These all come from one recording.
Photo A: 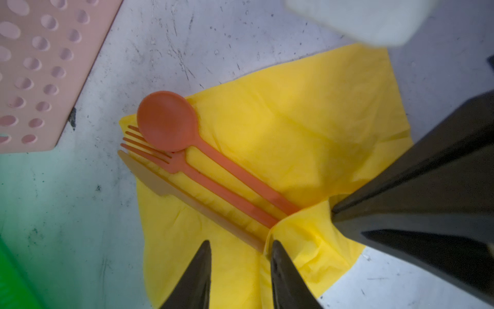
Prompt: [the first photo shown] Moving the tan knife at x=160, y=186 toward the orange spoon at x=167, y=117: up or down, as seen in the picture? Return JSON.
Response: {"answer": "up"}

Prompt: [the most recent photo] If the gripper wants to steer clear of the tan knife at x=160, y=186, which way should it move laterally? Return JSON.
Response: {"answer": "right"}

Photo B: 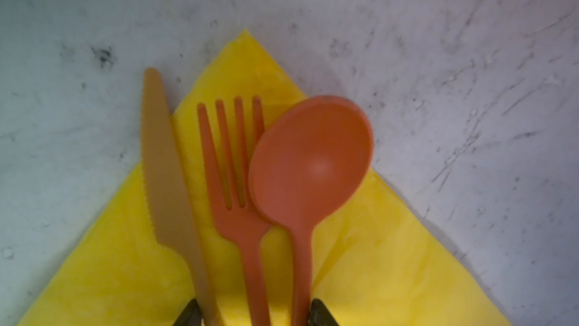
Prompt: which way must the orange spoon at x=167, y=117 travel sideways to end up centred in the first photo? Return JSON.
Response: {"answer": "right"}

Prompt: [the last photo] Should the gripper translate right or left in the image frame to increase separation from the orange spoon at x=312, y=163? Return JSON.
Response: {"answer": "left"}

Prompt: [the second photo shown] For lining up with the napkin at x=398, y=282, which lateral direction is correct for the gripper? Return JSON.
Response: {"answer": "right"}

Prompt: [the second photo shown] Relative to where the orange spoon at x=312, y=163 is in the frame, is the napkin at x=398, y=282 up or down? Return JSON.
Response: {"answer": "down"}

